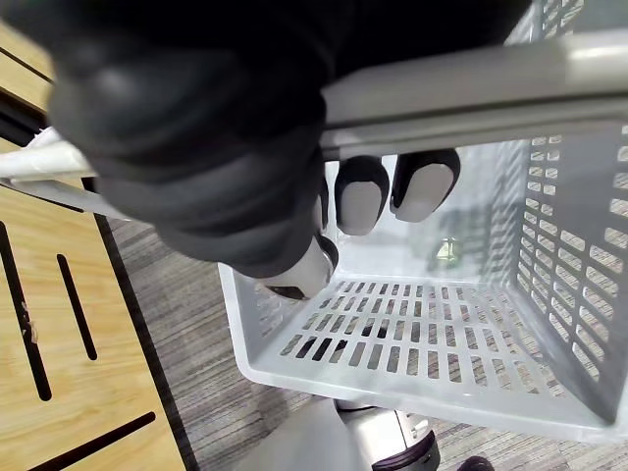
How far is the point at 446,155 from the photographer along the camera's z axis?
0.086m

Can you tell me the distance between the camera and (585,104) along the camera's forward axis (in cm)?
5.1

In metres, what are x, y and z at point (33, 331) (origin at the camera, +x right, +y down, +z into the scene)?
(-0.456, 0.142, 0.488)

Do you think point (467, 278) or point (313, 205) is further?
point (467, 278)

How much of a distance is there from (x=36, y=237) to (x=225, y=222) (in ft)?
2.424

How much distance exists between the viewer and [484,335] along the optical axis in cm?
24.3

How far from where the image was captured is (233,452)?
658 mm

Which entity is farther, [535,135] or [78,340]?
[78,340]

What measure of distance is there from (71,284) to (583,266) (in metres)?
0.792

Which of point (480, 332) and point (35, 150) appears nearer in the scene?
point (35, 150)

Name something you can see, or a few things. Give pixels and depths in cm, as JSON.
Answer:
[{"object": "white plastic basket", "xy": [441, 344], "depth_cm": 23.3}]

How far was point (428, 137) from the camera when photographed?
6.3 cm

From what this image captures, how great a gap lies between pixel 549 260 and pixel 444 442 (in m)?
0.535

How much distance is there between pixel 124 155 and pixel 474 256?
35.1cm

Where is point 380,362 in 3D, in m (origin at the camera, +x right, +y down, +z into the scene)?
(0.056, 0.089, 0.226)

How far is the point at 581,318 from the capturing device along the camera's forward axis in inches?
7.71

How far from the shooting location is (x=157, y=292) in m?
0.739

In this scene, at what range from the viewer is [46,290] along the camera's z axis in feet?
1.797
